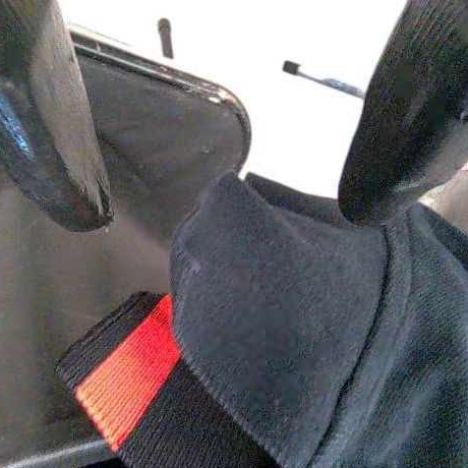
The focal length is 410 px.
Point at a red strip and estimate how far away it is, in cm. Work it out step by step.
Location: (117, 392)
Edges: (114, 349), (159, 389)
Size in pixels = √((159 - 114)² + (389 - 349)²) = 60 px
True size ≈ 1.3 cm
Distance = focal length · true size / size in pixels = 410 · 1.3 / 60 = 8.9 cm
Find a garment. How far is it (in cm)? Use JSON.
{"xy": [346, 353], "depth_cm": 8.9}
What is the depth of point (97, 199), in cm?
9.1
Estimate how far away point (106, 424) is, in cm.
8.2
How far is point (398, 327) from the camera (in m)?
0.104
